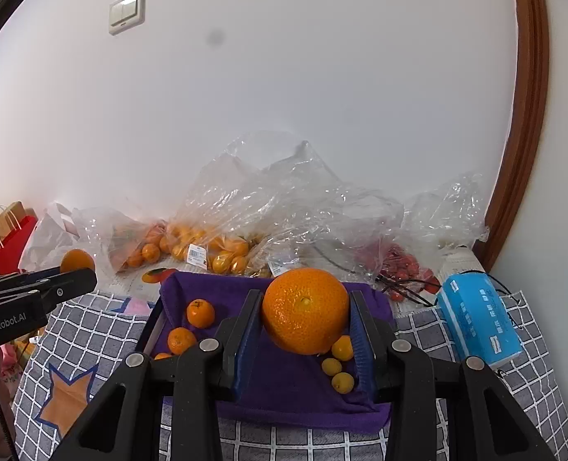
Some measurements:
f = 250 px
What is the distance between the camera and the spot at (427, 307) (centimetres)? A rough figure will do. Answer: 35 centimetres
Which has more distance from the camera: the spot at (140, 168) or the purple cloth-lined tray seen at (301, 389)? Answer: the spot at (140, 168)
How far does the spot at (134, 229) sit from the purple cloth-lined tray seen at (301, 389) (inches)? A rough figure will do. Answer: 16 inches
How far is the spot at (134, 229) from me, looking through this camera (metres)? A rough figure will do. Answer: 0.43 metres
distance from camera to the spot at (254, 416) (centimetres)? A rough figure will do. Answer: 22 centimetres
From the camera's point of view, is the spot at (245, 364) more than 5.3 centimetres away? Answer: yes
